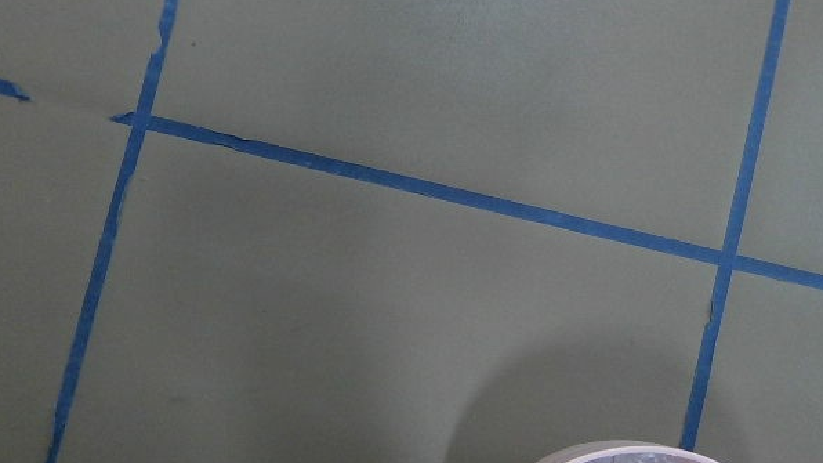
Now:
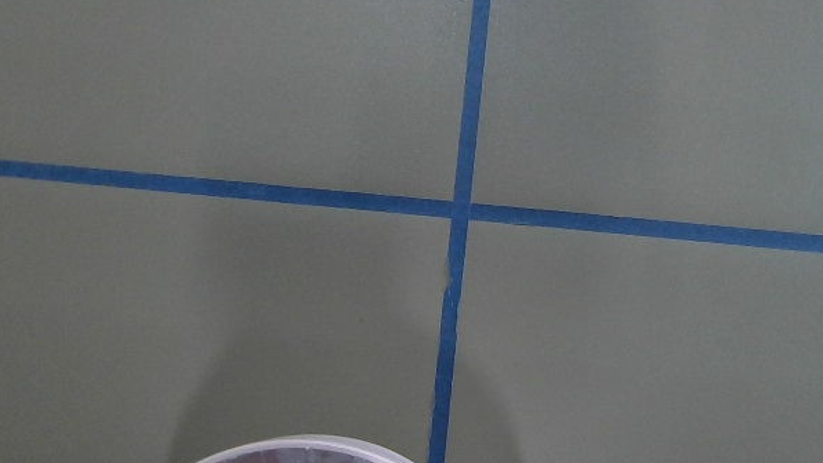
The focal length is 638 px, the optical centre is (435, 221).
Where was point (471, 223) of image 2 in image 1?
[735, 272]
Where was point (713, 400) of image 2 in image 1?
out of view
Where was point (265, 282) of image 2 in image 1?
[550, 300]
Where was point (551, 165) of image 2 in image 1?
[807, 229]
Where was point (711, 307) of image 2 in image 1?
out of view
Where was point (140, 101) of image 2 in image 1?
[453, 124]
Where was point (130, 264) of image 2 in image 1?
[430, 269]
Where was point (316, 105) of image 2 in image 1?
[611, 150]
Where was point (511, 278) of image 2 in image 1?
[762, 323]
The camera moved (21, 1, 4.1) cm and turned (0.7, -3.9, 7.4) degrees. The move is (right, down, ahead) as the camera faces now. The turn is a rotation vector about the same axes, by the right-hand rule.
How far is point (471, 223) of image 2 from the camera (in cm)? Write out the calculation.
Match in image 1: (735, 272)
Lens distortion: small
With the camera's turn undone = (735, 272) rotated by (-0.7, 3.9, -7.4) degrees = (795, 238)
Parallax in x = 795 − 471 = 324 px
Pixels from centre = 795 − 435 = 360 px
Depth = (focal length × move right − pixels from centre × move ahead) / parallax = (638 × 21 − 360 × 4.1) / 324 = (13398 − 1476) / 324 = 11922 / 324 = 36.8 cm
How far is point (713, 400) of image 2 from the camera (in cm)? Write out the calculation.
Match in image 1: out of view, so can't triangulate
Estimated depth ≈ 36.2 cm
